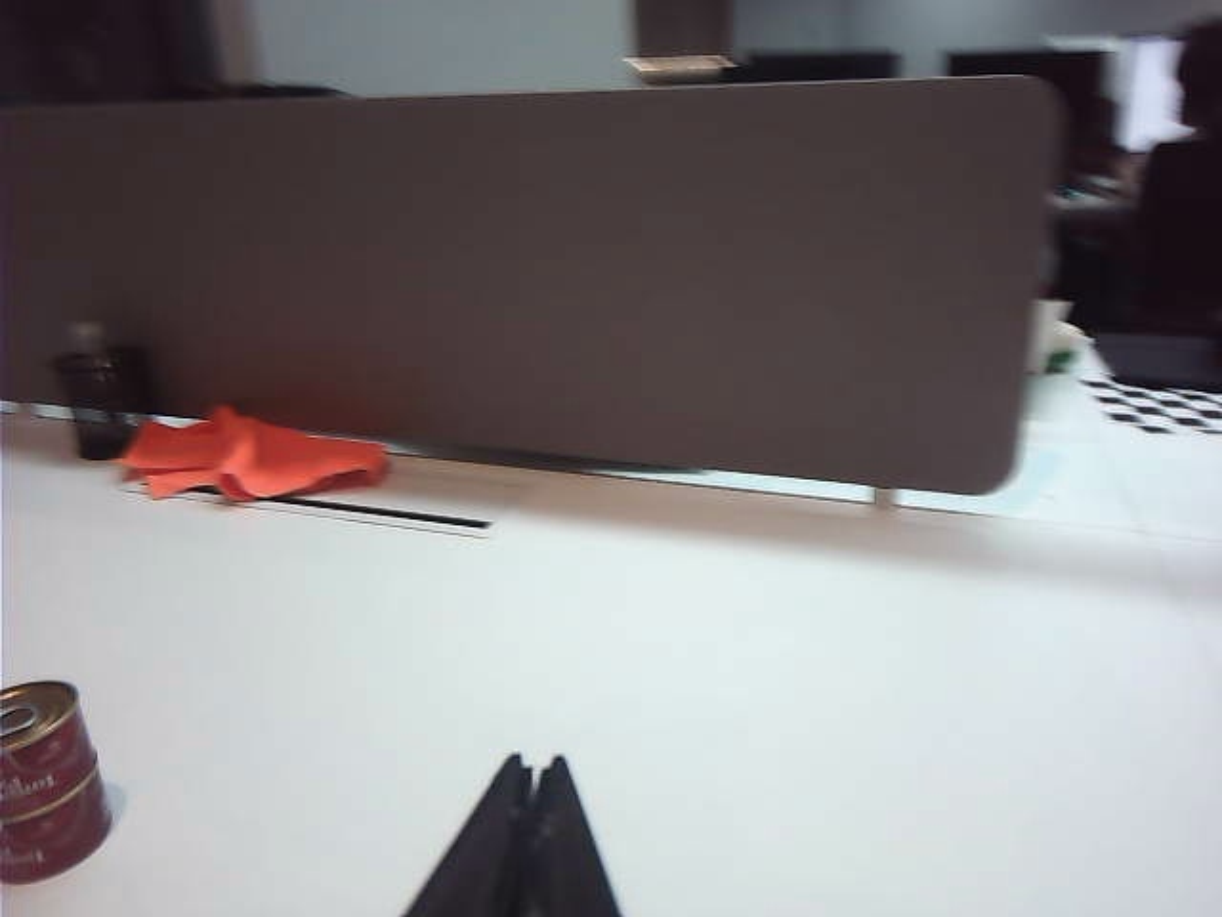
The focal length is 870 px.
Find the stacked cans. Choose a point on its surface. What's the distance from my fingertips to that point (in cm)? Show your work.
Where the fingertips would meet: at (540, 794), depth ~ 9.6 cm
Stacked cans: at (44, 778), depth ~ 39.0 cm
Forward = object depth - fingertip depth = 39.0 - 9.6 = 29.4 cm
Right of the fingertips ~ -25.0 cm
Down from the fingertips ~ 10.8 cm
Straight-line distance = sqrt(forward**2 + right**2 + down**2) = sqrt(29.4**2 + (-25.0)**2 + 10.8**2) = 40.1 cm
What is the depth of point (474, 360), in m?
0.838
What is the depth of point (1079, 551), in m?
0.696
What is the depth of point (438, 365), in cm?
85.4
